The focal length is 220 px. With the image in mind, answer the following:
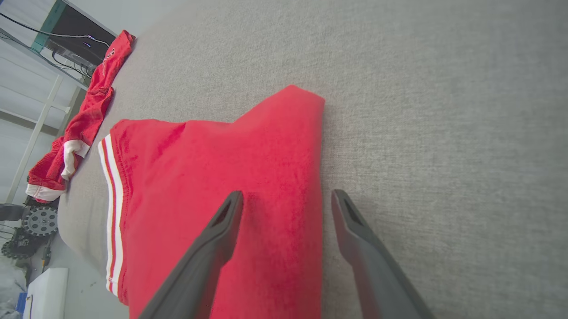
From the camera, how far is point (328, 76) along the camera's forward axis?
0.133 meters

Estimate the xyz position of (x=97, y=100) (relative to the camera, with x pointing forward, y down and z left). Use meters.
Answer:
(0.363, -0.131, 0.320)

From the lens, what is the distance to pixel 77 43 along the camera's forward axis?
1118mm

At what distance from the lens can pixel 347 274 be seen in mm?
103

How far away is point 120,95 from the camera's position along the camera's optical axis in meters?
0.347

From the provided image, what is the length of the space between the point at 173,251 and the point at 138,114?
0.222 m

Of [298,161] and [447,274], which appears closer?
[447,274]

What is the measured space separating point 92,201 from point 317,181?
1.151 feet

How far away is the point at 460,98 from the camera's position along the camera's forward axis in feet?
0.311

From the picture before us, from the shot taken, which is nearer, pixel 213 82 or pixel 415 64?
pixel 415 64

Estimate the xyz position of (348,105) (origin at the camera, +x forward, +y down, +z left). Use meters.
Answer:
(0.121, -0.040, -0.035)

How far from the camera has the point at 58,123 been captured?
176.2 centimetres

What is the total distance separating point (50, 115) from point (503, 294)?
264.6 cm

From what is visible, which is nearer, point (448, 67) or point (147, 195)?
point (448, 67)

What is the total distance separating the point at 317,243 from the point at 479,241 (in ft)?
0.213

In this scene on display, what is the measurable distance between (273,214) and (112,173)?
17.8 centimetres

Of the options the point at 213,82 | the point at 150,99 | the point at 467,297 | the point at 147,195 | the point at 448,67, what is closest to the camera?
the point at 467,297

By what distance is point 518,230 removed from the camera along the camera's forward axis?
7.7 centimetres

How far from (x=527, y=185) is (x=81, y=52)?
5.815 feet

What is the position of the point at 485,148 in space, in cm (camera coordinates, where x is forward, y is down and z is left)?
(8.7, -1.2, -8.1)

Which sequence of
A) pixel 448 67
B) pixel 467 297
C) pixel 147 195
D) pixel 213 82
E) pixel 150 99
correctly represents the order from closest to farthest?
1. pixel 467 297
2. pixel 448 67
3. pixel 147 195
4. pixel 213 82
5. pixel 150 99

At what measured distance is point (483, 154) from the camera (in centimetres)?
8.7

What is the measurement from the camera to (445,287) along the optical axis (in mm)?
84
